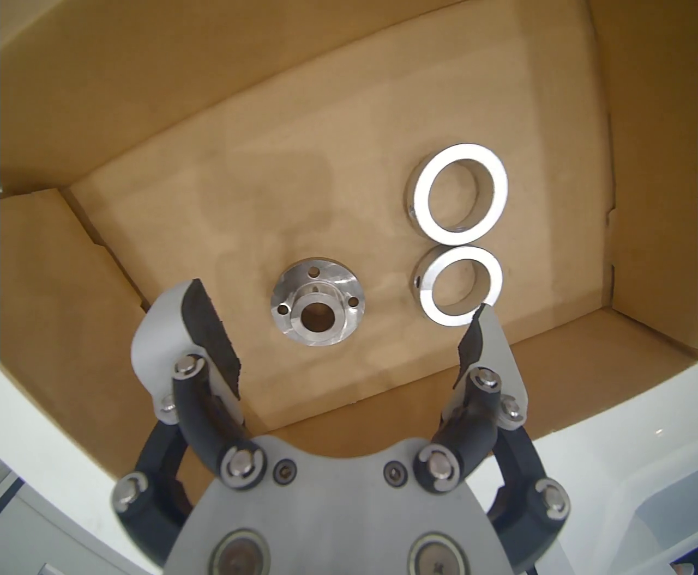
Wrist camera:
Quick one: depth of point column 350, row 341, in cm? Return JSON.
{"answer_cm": 17}
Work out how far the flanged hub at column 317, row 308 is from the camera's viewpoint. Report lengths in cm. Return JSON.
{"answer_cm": 16}
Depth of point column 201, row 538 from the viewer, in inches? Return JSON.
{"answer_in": 2}
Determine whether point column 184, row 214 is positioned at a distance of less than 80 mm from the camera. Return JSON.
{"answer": false}
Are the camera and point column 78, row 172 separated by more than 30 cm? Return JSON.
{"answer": false}
